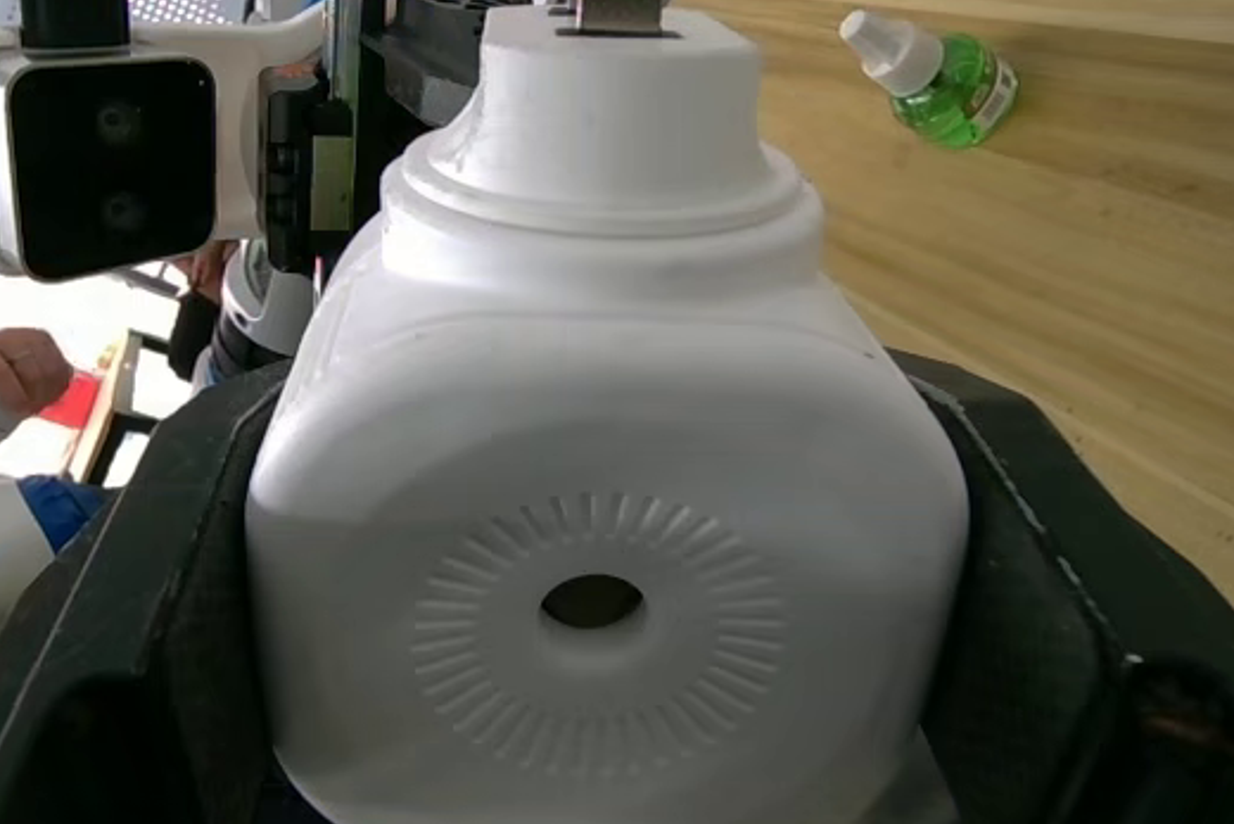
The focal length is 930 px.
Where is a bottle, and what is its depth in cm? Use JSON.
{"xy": [952, 86], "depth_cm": 42.9}
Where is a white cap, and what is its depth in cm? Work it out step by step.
Location: (900, 55)
Endpoints: (840, 27), (935, 75)
Size in pixels = sqrt((935 - 840)^2 + (75 - 27)^2) = 106 px
Real size ≈ 4.9 cm
Depth = focal length * real size / size in pixels = 930 * 4.9 / 106 = 43.0 cm
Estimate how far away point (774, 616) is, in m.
0.072
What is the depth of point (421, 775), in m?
0.079
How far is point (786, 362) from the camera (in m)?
0.065
